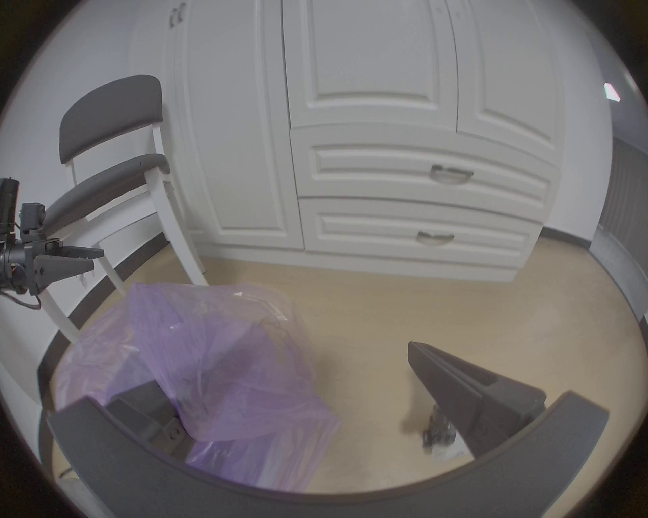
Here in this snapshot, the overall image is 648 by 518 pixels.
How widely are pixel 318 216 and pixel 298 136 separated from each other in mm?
222

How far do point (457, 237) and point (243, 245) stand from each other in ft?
2.38

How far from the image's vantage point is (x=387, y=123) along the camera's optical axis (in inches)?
12.46

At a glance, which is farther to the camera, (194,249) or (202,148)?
(194,249)

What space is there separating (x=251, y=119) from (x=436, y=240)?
0.61m

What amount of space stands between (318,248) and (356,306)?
0.724 feet

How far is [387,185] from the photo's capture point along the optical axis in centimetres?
39.9

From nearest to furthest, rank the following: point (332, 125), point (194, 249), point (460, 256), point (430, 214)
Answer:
point (332, 125), point (430, 214), point (460, 256), point (194, 249)

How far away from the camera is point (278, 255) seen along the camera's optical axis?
63.3cm

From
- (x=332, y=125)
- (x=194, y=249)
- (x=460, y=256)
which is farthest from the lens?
(x=194, y=249)

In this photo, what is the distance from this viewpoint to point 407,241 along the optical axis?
48.2 cm

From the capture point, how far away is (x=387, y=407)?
0.26 metres

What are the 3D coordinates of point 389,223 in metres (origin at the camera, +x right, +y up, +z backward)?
(0.184, 0.101, -0.463)

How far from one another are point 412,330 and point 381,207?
32.9 centimetres

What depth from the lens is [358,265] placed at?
58.2 cm

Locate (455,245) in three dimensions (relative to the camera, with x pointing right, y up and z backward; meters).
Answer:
(0.394, 0.043, -0.445)

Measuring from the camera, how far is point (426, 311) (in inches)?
17.20

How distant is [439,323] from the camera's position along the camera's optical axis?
0.40 metres

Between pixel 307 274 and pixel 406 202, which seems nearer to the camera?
pixel 406 202

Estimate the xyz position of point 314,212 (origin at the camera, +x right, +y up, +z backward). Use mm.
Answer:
(-26, 136, -494)

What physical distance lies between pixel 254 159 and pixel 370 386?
62.7 cm

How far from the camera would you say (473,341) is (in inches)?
13.27

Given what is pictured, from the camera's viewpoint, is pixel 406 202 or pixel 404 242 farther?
pixel 404 242
